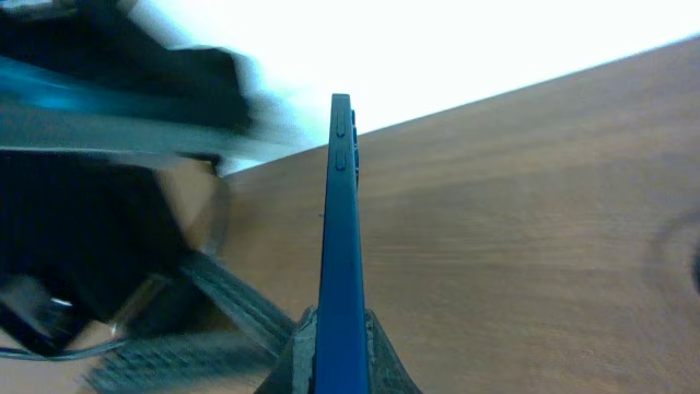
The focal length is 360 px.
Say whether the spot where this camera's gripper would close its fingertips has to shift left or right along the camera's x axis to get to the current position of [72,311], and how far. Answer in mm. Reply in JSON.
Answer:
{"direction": "left", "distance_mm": 104}

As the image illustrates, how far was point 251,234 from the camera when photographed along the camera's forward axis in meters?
0.653

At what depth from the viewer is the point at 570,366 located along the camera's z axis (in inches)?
9.52

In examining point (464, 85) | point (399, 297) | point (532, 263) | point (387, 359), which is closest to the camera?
point (387, 359)

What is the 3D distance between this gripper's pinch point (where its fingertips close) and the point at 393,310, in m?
0.280

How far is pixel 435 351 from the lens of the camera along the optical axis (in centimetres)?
30.5

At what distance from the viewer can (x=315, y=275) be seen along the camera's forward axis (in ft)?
1.533

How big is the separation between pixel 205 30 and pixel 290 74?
0.153 meters

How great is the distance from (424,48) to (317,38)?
0.152 meters

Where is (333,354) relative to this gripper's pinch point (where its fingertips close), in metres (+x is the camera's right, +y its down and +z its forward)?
(-0.002, -0.005, -0.028)

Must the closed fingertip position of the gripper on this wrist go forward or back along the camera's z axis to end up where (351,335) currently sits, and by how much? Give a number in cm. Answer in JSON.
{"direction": "back", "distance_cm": 2.5}

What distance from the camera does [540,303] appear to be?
0.917ft

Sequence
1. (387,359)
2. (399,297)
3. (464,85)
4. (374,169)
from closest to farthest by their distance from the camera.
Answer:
(387,359) < (399,297) < (464,85) < (374,169)

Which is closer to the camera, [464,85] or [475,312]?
[475,312]

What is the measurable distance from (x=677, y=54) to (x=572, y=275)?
0.864 ft

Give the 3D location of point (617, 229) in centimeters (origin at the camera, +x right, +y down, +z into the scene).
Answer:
(21.6, 2.7, 28.0)

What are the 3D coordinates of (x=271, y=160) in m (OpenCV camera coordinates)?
(-0.174, -0.083, 0.826)

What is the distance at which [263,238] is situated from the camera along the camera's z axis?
0.615 metres

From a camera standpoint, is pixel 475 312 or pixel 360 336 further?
pixel 475 312

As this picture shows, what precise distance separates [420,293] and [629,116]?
26.5cm

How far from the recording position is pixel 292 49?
533mm

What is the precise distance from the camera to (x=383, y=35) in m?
0.459

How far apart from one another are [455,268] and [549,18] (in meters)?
0.280

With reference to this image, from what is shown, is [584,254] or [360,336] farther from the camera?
[584,254]

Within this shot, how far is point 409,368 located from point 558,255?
0.522ft

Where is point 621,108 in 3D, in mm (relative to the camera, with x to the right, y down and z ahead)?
(274, -87, 350)

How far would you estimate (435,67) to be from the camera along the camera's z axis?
46.8 centimetres
